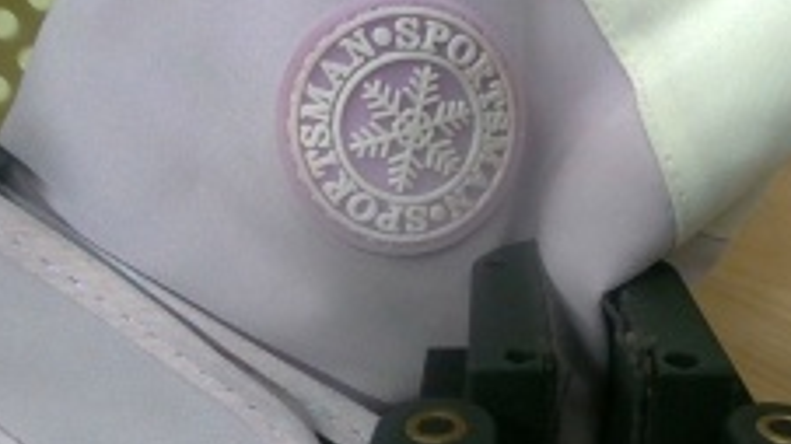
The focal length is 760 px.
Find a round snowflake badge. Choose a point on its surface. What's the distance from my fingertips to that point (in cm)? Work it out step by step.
Where the fingertips would meet: pixel (552, 319), depth ≈ 11.2 cm
Round snowflake badge: pixel (404, 124), depth ≈ 8.9 cm
Ahead = object depth - fingertip depth = 8.9 - 11.2 = -2.3 cm
Right of the fingertips ≈ -1.9 cm
Down from the fingertips ≈ -2.4 cm
Total distance = sqrt(ahead^2 + right^2 + down^2) = sqrt((-2.3)^2 + (-1.9)^2 + (-2.4)^2) = 3.8 cm
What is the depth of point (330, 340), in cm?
9.2
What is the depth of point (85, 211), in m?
0.092
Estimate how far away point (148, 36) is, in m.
0.089
